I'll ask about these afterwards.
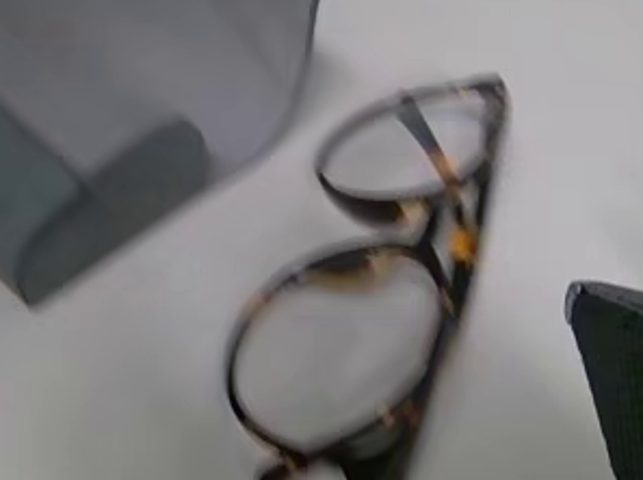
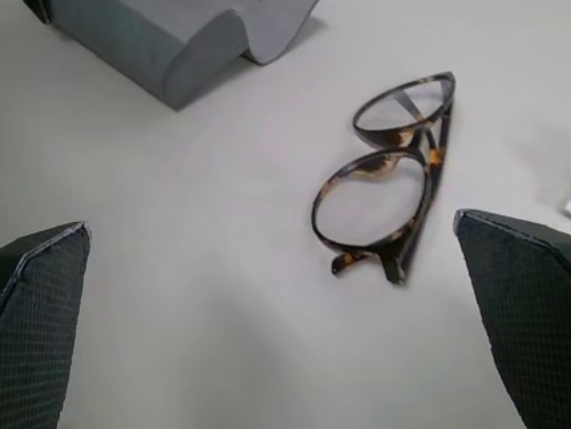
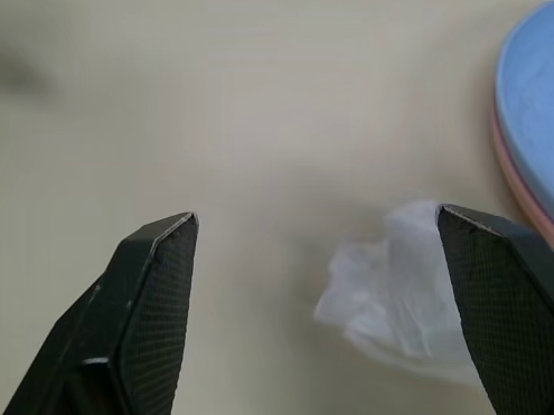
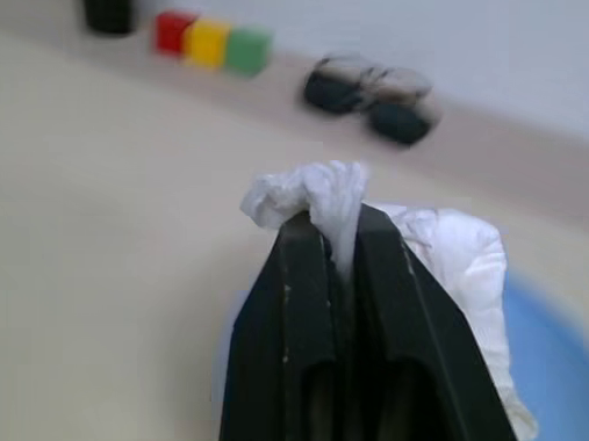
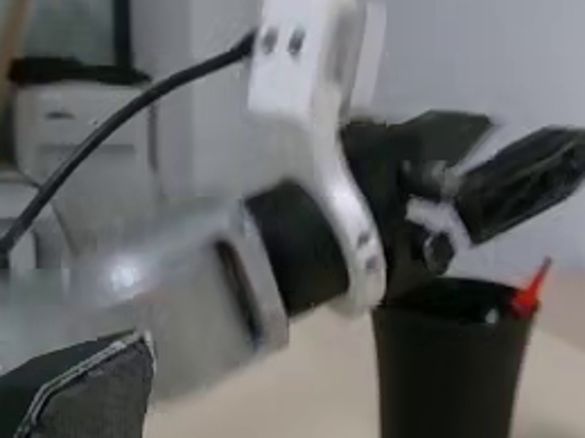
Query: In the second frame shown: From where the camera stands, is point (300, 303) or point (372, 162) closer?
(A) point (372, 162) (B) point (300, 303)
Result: B
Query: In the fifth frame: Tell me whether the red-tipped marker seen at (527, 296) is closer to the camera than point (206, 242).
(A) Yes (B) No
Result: B
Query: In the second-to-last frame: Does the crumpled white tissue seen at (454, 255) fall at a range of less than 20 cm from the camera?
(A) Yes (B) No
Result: A
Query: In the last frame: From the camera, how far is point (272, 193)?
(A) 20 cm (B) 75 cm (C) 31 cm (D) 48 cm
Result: C
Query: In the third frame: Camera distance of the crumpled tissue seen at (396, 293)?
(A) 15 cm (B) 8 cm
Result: A
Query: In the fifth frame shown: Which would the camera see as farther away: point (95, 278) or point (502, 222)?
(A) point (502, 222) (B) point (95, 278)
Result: A
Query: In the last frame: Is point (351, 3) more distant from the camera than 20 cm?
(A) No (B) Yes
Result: B
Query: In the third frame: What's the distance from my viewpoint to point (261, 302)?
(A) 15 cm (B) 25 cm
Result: A
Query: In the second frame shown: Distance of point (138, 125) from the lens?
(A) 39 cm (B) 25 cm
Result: B
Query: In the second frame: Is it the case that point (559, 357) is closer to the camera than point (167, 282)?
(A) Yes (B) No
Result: A
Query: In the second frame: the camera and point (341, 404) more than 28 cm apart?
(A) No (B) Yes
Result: A
